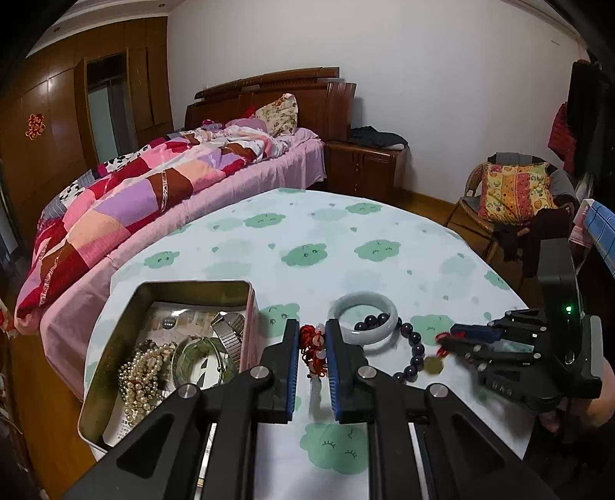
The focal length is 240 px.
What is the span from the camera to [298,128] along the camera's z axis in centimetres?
162.3

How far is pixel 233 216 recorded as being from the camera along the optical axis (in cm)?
42.9

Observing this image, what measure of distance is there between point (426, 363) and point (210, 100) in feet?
9.593

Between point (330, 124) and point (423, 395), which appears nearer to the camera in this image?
point (423, 395)

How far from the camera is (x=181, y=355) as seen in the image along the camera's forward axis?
0.198 metres

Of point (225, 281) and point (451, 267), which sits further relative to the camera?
point (451, 267)

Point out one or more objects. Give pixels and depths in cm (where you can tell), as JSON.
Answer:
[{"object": "coin", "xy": [433, 364], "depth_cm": 20.4}, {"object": "patchwork quilt", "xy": [154, 185], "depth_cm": 78.3}, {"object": "box", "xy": [252, 308], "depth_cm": 22.2}, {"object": "bright cushion", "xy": [515, 192]}, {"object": "round table", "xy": [346, 239], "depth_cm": 37.0}, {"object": "red knotted cord", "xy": [313, 348]}]

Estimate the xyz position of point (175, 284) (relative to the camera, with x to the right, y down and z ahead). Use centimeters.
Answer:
(-15.6, 2.2, 24.3)

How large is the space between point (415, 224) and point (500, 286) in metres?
0.186

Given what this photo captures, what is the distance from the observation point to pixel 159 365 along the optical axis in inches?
7.41

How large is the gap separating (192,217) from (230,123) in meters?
1.120

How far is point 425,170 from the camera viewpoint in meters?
1.652

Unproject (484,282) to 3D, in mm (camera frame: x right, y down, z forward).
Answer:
(250, 25, 272)

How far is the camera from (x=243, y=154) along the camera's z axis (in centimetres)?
118.9

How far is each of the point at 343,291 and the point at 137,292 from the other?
0.840 feet

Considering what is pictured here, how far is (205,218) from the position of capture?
1.404 feet

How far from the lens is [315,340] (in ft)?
0.385

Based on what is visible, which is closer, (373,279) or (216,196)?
(373,279)
